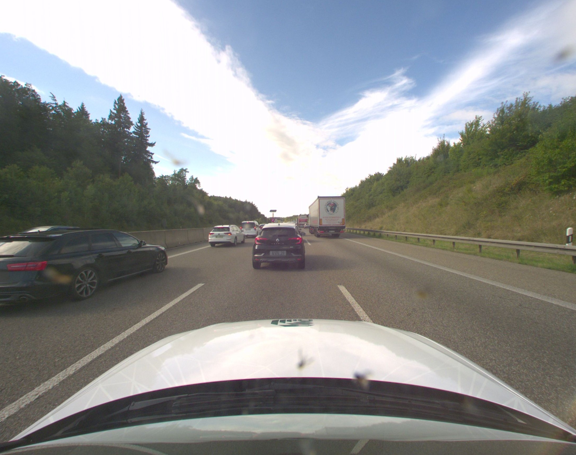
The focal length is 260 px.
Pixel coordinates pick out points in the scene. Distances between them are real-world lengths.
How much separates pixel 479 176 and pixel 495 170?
192cm

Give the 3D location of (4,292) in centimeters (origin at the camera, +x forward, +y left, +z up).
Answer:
(430, 473, -107)

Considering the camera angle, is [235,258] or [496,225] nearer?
[235,258]

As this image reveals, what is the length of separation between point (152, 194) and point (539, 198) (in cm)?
7114

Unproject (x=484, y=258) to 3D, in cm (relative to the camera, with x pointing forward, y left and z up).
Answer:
(1025, -790, -123)

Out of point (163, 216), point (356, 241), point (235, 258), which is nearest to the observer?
point (235, 258)

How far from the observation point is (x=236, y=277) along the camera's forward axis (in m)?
7.32

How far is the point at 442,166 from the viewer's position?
38417 mm

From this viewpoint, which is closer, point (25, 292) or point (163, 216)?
point (25, 292)

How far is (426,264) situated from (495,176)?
24.9m

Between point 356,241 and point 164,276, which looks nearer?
point 164,276

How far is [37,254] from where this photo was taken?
4.59 meters

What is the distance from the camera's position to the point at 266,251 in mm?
8045

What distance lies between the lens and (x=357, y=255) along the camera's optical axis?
469 inches

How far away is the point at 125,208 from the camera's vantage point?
45.9m

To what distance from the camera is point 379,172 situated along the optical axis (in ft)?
255

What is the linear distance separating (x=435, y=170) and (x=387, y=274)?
1701 inches

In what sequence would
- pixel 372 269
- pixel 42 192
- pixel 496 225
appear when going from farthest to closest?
pixel 42 192 → pixel 496 225 → pixel 372 269

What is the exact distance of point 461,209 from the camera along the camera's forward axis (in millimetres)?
23005

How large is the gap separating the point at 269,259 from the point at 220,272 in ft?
5.32

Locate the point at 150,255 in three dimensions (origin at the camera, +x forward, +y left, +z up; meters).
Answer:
(7.70, 4.12, -0.82)

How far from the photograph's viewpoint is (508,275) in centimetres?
700

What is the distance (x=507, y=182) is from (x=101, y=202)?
54.5 metres
